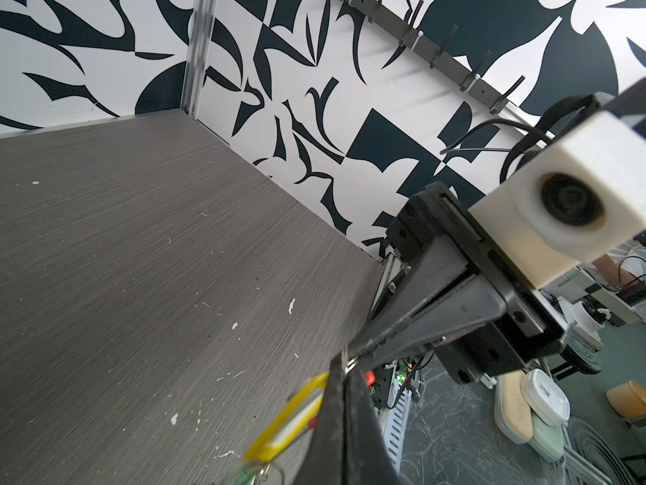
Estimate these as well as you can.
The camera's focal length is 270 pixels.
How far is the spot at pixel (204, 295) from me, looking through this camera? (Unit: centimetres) 47.8 cm.
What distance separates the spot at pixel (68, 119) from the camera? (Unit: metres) 0.599 m.
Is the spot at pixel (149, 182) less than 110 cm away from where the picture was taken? Yes.
